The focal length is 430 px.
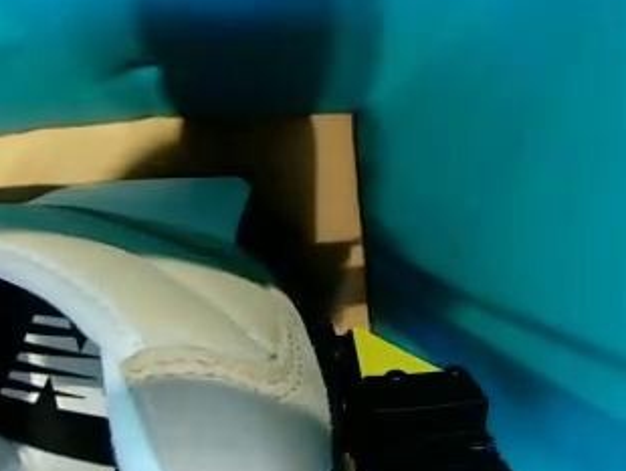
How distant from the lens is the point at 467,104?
88 mm

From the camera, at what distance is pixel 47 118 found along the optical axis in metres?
0.121

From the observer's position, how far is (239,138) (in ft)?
0.507

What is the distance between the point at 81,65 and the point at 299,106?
3.12 inches

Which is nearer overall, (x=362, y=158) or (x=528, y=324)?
(x=528, y=324)

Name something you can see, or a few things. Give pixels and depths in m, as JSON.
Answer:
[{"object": "heel collar", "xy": [146, 344], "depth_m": 0.063}]

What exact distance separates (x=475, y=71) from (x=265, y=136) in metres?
0.092

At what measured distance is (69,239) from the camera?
0.236 feet

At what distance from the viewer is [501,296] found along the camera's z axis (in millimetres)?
89

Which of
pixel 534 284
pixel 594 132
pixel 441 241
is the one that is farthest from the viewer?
pixel 441 241

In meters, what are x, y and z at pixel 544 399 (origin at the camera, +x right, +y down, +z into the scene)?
(0.048, 0.036, 0.076)

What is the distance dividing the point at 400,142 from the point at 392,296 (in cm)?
5.7

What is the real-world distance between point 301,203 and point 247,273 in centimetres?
7.9

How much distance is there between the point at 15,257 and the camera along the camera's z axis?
0.067 m

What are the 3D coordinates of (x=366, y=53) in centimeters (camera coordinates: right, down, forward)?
(1.4, -4.6, 10.1)

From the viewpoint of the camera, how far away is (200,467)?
0.056m

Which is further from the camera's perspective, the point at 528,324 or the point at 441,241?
the point at 441,241

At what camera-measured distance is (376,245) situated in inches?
6.31
